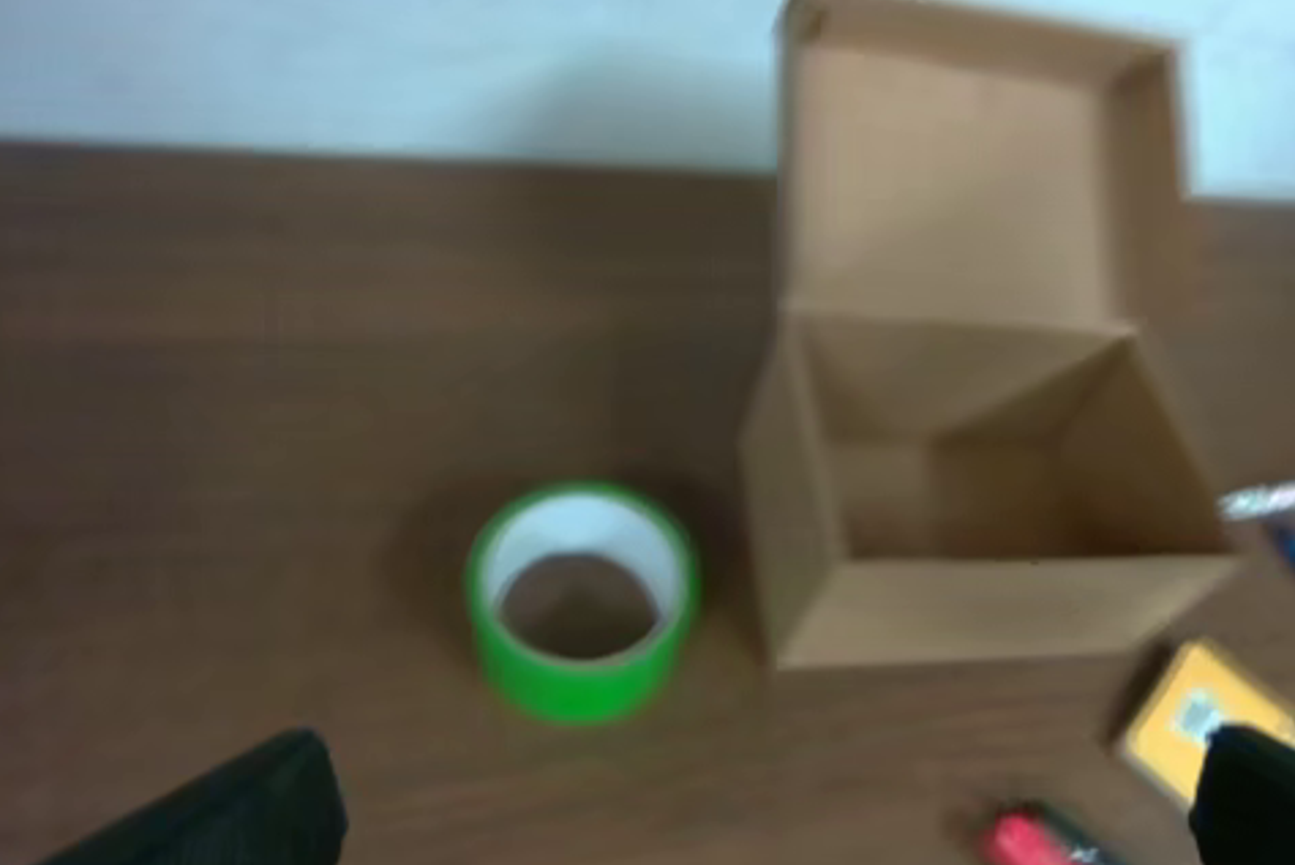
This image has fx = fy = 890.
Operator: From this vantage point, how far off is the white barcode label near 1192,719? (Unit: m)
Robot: The white barcode label near 1192,719 sits about 0.428 m away.
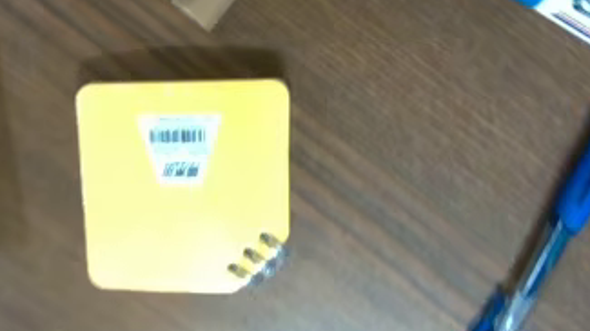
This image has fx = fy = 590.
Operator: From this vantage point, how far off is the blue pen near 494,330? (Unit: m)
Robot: The blue pen near 494,330 sits about 0.235 m away.
